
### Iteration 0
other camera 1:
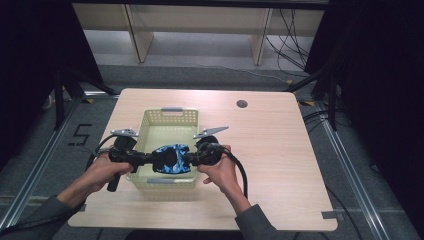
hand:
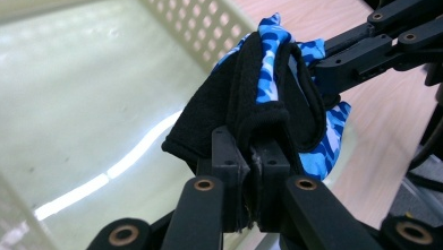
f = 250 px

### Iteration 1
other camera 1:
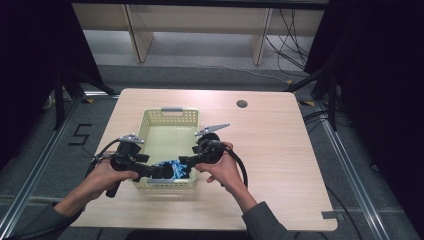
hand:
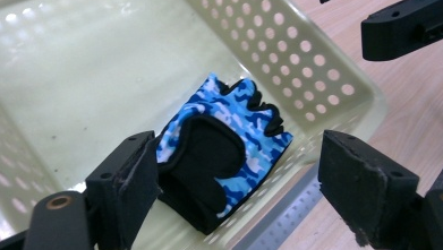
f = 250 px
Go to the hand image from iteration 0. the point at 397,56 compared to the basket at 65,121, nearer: The point at 397,56.
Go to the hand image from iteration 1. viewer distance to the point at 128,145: 0.084 metres.
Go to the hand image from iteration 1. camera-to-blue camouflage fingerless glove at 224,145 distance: 0.186 metres.
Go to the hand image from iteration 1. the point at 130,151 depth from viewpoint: 0.079 metres.
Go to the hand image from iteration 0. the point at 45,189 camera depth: 0.166 metres.
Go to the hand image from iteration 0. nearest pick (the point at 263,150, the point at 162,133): The point at 263,150.
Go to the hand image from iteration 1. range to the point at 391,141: 0.263 metres.
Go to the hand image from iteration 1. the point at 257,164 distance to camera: 0.191 metres.
